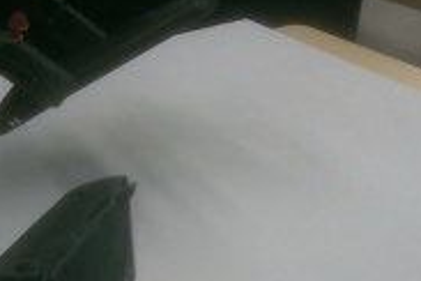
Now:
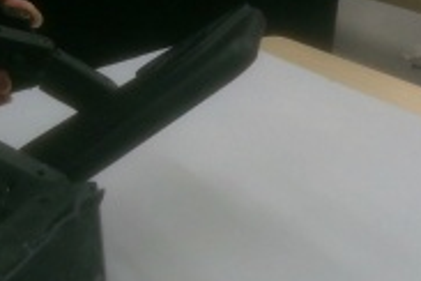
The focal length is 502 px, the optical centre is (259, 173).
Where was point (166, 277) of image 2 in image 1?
[197, 210]
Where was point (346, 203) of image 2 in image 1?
[357, 162]
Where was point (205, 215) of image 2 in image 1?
[232, 165]
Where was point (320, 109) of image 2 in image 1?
[339, 86]
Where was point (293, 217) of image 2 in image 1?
[309, 171]
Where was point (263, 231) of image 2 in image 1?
[282, 180]
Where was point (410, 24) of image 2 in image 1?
out of view
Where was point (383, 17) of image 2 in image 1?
[405, 21]
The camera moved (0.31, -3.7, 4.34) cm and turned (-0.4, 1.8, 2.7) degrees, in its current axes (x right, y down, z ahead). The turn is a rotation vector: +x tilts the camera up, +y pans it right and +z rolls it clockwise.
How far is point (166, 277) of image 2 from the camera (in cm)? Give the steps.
Match in image 1: (197, 210)
Lens distortion: small
Corrected for the turn = (197, 210) rotated by (0.4, -1.8, -2.7) degrees = (183, 210)
Disparity in y = 210 - 277 = -67 px
Pixels from centre = 210 - 173 = 37 px
Depth = (focal length * move down - pixels from centre * move ahead) / disparity = (502 * (-3.7) - 37 * 4.34) / (-67) = (-1857.4 - 160.58) / (-67) = -2017.98 / (-67) = 30.1 cm
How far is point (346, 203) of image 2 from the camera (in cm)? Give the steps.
Match in image 1: (357, 162)
Lens distortion: small
Corrected for the turn = (357, 162) rotated by (0.4, -1.8, -2.7) degrees = (340, 154)
Disparity in y = 154 - 203 = -49 px
Pixels from centre = 154 - 173 = -19 px
Depth = (focal length * move down - pixels from centre * move ahead) / disparity = (502 * (-3.7) - (-19) * 4.34) / (-49) = (-1857.4 - (-82.46)) / (-49) = -1774.94 / (-49) = 36.2 cm
